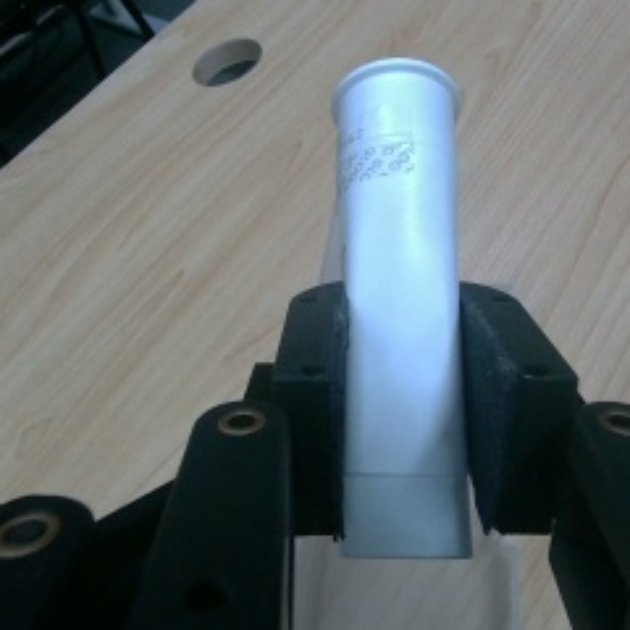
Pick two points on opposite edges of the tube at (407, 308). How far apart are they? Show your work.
True size ~ 2.0 cm
Endpoints: (346, 310), (459, 307)
Size in pixels = sqrt((459 - 346)**2 + (310 - 307)**2) = 113 px
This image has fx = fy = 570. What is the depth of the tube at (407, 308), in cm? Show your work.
Depth = focal length * true size / size in pixels = 570 * 2.0 / 113 = 10.1 cm
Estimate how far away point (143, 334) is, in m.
0.271
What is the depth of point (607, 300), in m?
0.224
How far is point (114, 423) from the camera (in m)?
0.248
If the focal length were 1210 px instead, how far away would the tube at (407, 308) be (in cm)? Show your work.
Depth = focal length * true size / size in pixels = 1210 * 2.0 / 113 = 21.4 cm
